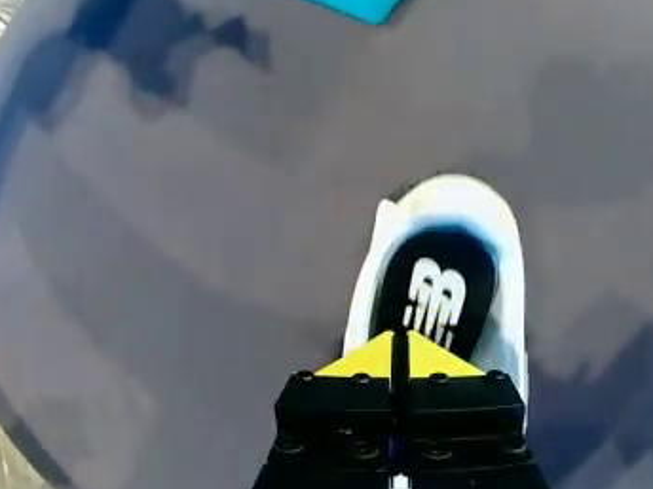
Input: Work out how far the white logo at x=431, y=292 is from the camera's viewpoint. Answer in cm. Return JSON.
Output: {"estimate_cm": 19.7}
Input: what is distance between point x=593, y=192 and the white logo at x=431, y=292
Answer in cm. Return JSON.
Output: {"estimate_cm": 16.9}
Input: How far do you reckon point x=78, y=27 is from point x=505, y=90? Answer in cm. Return JSON.
Output: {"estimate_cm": 48.5}
Input: More than 50 centimeters between the camera and point x=536, y=71? Return JSON.
Output: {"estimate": false}
